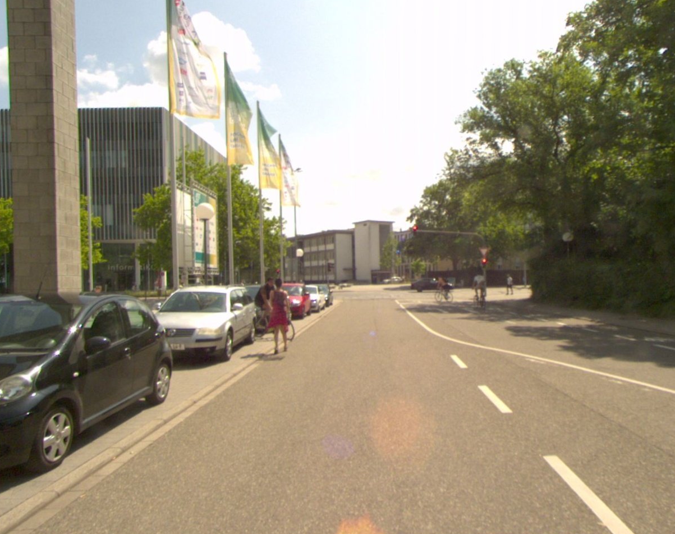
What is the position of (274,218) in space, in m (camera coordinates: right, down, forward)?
(-4.76, -3.76, 41.41)

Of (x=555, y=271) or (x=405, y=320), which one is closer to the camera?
(x=405, y=320)

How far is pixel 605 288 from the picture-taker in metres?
20.5

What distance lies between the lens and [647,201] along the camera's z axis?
14.7 meters

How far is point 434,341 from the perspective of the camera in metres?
13.2

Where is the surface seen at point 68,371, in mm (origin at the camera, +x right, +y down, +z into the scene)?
(-2371, 941, 4833)

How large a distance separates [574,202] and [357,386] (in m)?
20.7

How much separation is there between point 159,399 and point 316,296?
19.5 meters

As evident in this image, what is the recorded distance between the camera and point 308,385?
329 inches

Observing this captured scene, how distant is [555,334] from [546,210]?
19.7 meters

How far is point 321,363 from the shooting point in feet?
35.1

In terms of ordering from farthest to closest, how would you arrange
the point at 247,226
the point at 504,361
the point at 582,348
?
1. the point at 247,226
2. the point at 582,348
3. the point at 504,361

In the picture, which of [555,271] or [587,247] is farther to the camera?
[587,247]

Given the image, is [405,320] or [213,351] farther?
[405,320]

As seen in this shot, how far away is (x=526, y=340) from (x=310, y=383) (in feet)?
22.2

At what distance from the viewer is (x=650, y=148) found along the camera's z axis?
2016 cm

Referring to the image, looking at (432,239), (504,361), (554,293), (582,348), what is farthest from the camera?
(432,239)

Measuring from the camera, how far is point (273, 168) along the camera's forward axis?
2445cm

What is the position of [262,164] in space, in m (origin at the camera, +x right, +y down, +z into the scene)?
(-3.32, -4.74, 24.47)

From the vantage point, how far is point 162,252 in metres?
39.4

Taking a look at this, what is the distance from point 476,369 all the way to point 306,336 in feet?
25.8

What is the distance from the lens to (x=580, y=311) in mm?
21881

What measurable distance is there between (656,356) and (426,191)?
68102 mm
